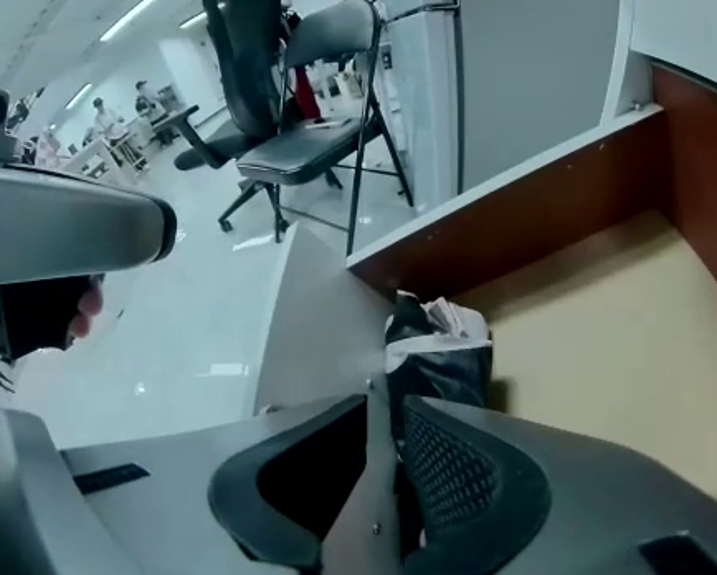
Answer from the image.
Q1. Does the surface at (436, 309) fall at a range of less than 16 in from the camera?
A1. Yes.

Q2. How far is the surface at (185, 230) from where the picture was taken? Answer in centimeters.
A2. Approx. 146.4 cm.

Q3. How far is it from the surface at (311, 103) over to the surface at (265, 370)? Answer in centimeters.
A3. Approx. 178.2 cm.

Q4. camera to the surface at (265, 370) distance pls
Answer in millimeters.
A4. Approx. 121 mm.

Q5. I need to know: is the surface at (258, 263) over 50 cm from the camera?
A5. Yes.

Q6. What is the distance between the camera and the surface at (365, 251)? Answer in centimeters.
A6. Approx. 19.3 cm.

